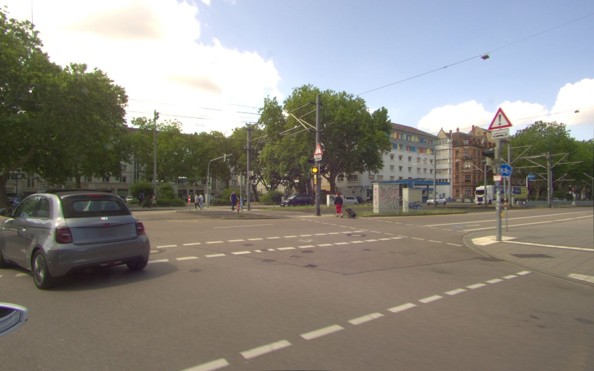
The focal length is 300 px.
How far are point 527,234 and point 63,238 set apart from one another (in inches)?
608

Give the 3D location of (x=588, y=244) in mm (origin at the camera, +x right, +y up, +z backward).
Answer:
(9379, -1653, -9777)

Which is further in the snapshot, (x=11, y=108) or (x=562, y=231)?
(x=11, y=108)

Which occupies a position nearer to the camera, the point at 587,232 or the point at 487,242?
the point at 487,242

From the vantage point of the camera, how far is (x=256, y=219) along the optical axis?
1682cm

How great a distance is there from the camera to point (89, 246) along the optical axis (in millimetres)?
4816

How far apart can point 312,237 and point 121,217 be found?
6788 mm

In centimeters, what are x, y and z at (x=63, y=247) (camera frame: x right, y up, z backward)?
(-349, -82, -453)

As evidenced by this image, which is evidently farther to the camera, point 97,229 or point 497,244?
point 497,244

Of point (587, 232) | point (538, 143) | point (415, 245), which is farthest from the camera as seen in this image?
point (538, 143)

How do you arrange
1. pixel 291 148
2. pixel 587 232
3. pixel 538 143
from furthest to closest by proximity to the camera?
pixel 538 143 → pixel 291 148 → pixel 587 232

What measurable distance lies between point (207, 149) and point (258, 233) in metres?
62.5

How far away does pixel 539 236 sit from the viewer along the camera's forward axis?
39.4 ft

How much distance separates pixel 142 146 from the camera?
62.1 metres

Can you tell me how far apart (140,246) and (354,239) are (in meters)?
7.18

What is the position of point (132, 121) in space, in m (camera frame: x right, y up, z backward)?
(-36.86, 14.89, -68.09)

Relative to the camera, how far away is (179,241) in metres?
9.43

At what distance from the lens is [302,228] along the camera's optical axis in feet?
43.7

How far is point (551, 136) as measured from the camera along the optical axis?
7613 centimetres

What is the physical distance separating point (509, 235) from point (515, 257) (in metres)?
5.13

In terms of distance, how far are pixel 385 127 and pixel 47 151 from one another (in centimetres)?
5038

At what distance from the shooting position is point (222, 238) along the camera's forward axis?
33.8 feet

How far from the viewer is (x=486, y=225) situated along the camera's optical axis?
16.8m
